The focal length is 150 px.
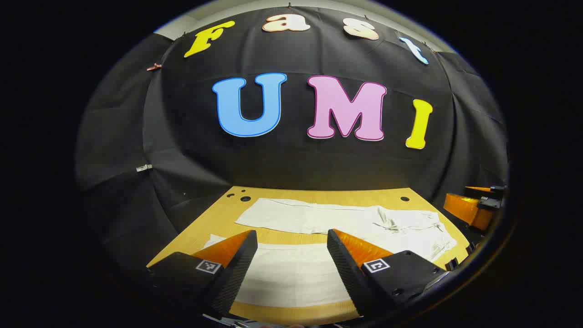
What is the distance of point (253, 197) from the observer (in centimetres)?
71.5

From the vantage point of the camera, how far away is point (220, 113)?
0.570 m

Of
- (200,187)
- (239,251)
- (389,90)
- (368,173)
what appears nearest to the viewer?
(239,251)

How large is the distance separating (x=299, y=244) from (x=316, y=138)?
46.0 cm

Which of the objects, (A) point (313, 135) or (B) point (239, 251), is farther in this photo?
(A) point (313, 135)

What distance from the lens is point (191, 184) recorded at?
0.721 metres

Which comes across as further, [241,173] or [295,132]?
[241,173]

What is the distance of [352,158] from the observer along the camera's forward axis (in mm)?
628

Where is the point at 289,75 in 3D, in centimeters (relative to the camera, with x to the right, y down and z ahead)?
(-0.7, -42.1, 48.4)

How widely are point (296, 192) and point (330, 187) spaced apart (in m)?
0.180

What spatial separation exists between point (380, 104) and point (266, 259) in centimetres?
77.0

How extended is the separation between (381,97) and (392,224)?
0.596 m

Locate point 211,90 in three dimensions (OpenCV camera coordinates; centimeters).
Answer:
(-37.5, -40.7, 52.0)

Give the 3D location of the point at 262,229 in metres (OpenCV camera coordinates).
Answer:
(-0.105, 0.256, 0.477)

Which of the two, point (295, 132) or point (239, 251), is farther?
point (295, 132)

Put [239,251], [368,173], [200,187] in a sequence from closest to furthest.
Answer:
1. [239,251]
2. [368,173]
3. [200,187]

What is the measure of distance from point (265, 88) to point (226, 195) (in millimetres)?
629

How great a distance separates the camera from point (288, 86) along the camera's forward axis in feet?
1.663

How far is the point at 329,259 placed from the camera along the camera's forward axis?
0.318m

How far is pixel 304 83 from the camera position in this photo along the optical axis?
0.497m

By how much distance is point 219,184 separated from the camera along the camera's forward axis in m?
0.794

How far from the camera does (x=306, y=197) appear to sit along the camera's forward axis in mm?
704

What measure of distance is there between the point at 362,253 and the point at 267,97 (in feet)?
2.033
